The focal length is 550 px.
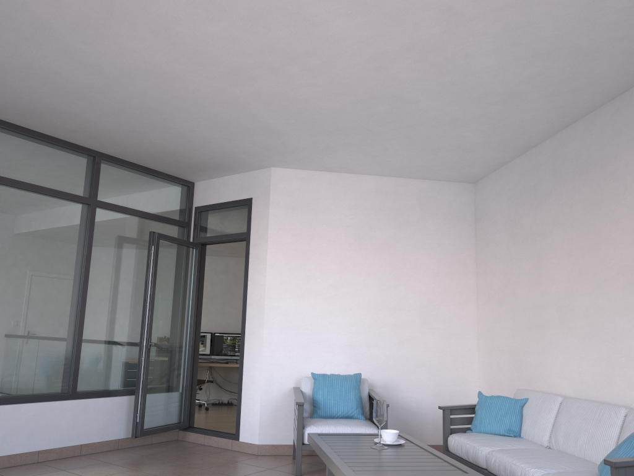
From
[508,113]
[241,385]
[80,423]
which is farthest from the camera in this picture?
[241,385]

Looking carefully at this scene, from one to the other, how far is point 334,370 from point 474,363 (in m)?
1.52

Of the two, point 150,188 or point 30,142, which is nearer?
point 30,142

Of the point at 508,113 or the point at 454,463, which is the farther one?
the point at 508,113

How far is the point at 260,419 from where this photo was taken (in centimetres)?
537

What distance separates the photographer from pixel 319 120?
14.9 feet

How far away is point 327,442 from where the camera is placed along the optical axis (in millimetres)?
3557

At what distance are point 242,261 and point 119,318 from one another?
4932 mm

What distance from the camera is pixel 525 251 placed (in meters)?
5.05

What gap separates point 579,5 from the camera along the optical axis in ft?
9.55

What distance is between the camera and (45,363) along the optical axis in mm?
4920

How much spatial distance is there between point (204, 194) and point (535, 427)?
4173 millimetres

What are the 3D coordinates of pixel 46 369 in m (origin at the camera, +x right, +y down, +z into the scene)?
(-2.42, 1.18, 4.92)

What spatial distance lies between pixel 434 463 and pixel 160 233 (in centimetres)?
371

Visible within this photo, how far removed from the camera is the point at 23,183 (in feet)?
15.9

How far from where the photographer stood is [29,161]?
495 centimetres

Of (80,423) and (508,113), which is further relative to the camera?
(80,423)

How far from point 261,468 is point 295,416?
0.53 metres

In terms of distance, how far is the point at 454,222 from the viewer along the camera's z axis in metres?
6.07

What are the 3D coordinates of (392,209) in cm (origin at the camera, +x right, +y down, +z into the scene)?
(83, -31, 598)

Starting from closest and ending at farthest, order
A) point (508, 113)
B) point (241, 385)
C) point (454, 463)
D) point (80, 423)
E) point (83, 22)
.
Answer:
1. point (454, 463)
2. point (83, 22)
3. point (508, 113)
4. point (80, 423)
5. point (241, 385)

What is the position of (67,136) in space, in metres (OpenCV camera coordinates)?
(-2.32, -0.94, 5.11)

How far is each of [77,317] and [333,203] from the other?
9.08 ft
